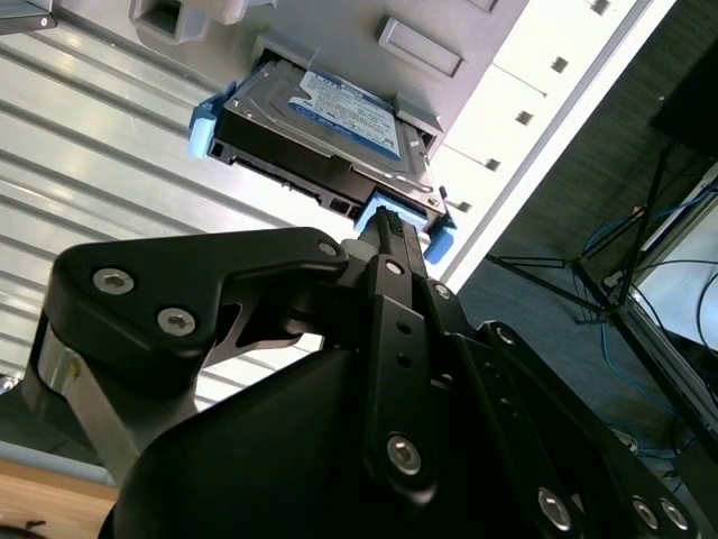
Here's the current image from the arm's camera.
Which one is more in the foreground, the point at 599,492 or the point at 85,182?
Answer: The point at 599,492
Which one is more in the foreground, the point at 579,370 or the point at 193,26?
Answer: The point at 193,26
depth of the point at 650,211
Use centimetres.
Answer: 110.6 centimetres
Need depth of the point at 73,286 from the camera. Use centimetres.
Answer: 7.0 centimetres
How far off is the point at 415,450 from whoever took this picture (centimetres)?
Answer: 6.6 centimetres
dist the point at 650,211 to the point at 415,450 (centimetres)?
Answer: 128.0 centimetres
